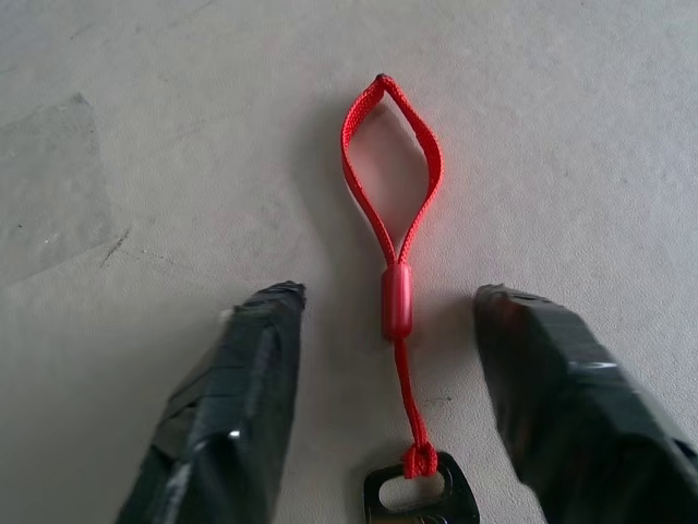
<question>Which is further off, point [567, 58] or point [637, 311]?</question>
<answer>point [567, 58]</answer>
<question>Which is further off, point [684, 382] or point [83, 47]?</question>
<answer>point [83, 47]</answer>
<question>Does point [650, 163] lie beyond 22 centimetres of the camera? (yes/no)</question>
<answer>no</answer>
